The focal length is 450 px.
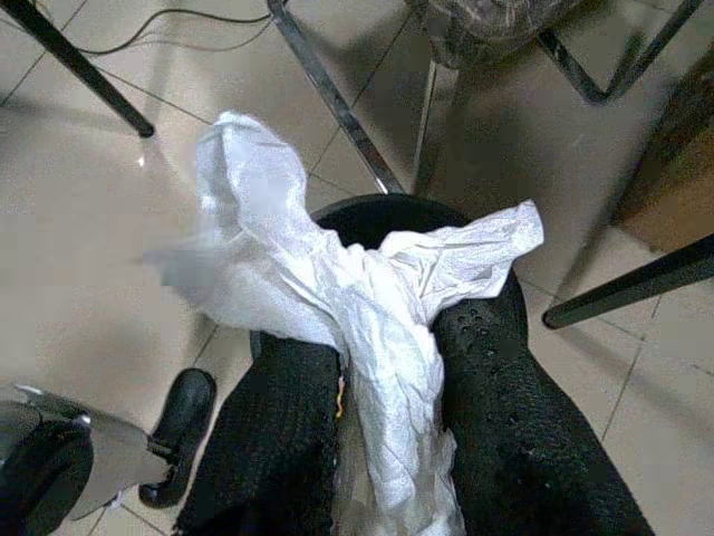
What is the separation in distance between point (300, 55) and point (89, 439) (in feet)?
2.03

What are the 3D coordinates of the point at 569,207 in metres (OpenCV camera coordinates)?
(0.310, -0.079, 0.663)

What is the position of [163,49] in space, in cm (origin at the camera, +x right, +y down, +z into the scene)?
(-32.7, -35.6, 76.4)

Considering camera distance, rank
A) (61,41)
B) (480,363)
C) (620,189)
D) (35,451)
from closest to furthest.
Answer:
(480,363), (35,451), (61,41), (620,189)

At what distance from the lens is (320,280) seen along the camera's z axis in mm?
74

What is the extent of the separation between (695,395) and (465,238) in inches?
27.32

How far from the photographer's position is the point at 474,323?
0.247ft

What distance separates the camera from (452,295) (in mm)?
81

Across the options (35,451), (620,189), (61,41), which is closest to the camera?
(35,451)

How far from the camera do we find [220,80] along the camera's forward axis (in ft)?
2.44

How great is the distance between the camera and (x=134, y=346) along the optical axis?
64.5 cm

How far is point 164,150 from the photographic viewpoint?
2.351ft

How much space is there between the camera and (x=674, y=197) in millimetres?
520

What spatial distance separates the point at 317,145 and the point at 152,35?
36.3cm

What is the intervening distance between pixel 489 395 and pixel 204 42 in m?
0.84

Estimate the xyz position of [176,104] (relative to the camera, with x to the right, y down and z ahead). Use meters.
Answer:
(-0.294, -0.254, 0.737)

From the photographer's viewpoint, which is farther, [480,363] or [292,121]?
[292,121]

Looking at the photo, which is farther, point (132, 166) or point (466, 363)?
point (132, 166)

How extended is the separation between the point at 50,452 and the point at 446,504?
0.35 m

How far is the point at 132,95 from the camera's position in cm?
74.6

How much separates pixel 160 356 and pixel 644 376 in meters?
0.66

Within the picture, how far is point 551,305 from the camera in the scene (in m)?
0.64
